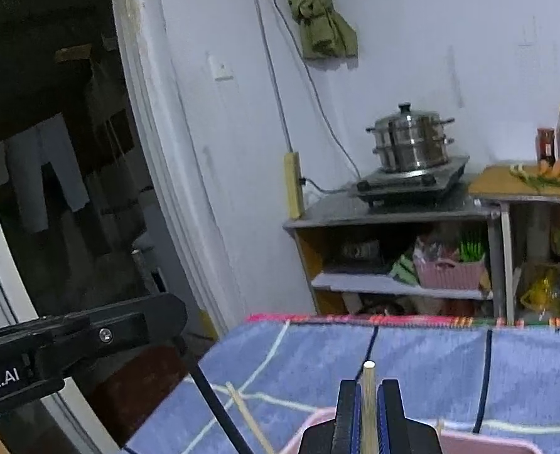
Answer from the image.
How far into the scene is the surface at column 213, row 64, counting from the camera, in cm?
Around 118.0 centimeters.
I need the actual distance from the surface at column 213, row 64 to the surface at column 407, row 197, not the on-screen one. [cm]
~75.8 centimeters
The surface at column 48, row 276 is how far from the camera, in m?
It's 2.601 meters away.
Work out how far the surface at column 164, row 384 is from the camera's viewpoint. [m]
1.843 meters from the camera.
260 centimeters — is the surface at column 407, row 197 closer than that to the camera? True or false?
True.
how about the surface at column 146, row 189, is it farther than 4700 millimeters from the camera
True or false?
False.
